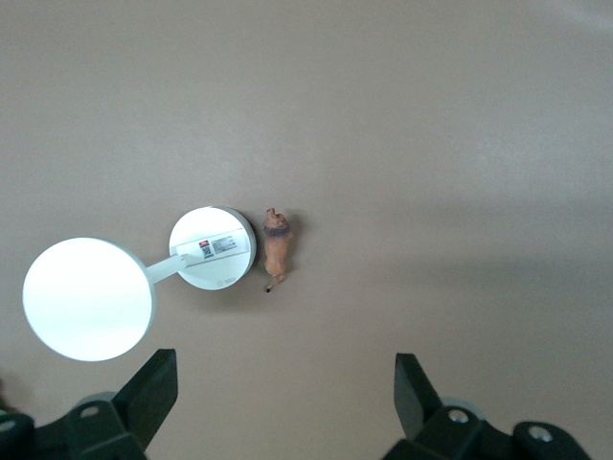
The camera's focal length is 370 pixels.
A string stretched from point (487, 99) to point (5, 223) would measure 29.0 in.
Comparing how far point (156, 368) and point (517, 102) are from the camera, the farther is point (517, 102).
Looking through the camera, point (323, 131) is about 20.4 in away.
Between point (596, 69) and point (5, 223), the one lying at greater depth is point (5, 223).
